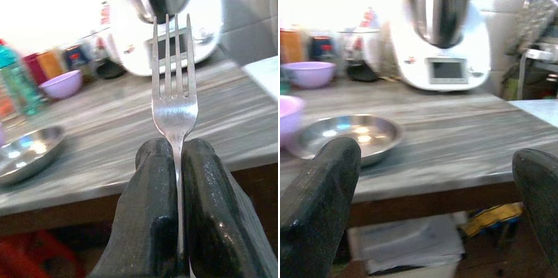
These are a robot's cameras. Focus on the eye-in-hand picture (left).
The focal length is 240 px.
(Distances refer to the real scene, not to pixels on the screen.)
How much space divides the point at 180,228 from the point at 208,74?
1.634 ft

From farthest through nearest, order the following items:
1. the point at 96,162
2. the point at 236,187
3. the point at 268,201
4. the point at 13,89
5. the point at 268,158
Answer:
the point at 13,89 → the point at 96,162 → the point at 268,201 → the point at 268,158 → the point at 236,187

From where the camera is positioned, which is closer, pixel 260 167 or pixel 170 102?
pixel 170 102

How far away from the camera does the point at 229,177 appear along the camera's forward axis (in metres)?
0.070

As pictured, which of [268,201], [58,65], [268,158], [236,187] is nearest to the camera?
[236,187]

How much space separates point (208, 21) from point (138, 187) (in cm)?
60.1

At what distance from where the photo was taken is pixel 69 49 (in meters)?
0.857

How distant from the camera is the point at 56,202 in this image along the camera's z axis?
1.014 ft

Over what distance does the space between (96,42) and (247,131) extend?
70.3 cm

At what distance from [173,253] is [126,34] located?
2.167ft

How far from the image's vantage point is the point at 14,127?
2.243ft

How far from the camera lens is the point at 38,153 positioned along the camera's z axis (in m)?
0.434

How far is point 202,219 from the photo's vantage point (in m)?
0.059

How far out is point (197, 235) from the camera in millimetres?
63

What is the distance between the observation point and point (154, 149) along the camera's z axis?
0.290 feet

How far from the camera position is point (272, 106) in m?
0.307

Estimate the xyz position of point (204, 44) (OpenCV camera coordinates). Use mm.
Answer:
(157, -229, 555)

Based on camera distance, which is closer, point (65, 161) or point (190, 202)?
point (190, 202)

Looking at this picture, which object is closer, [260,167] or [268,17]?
[260,167]

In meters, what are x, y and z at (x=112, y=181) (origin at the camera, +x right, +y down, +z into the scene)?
(-0.031, 0.050, 0.287)

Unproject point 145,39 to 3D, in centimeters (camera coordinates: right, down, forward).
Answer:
(1.8, -26.3, 61.8)

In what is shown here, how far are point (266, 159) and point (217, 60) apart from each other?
1.388 ft

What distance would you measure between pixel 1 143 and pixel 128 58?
1.200ft
